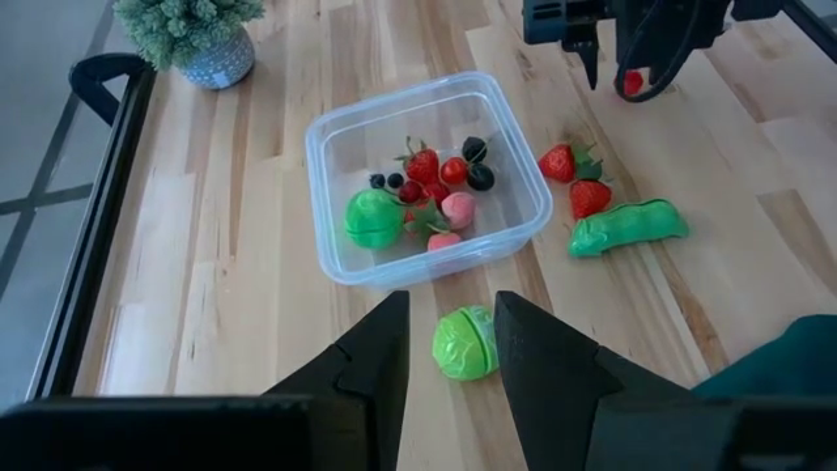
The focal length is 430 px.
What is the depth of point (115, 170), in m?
0.47
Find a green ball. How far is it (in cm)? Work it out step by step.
Location: (463, 338)
Endpoints: (458, 309), (468, 379)
Span in the image = sqrt((468 - 458)^2 + (379 - 309)^2) = 71 px
Real span: about 4.8 cm
Depth = focal length * real span / span in the image = 430 * 4.8 / 71 = 29.1 cm
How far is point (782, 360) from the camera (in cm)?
27.2
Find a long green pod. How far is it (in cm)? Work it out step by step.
Location: (646, 221)
Endpoints: (570, 238), (679, 215)
Span in the image = sqrt((679 - 570)^2 + (238 - 215)^2) = 111 px
Real span: about 8.5 cm
Depth = focal length * real span / span in the image = 430 * 8.5 / 111 = 32.9 cm
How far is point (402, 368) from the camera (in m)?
0.09
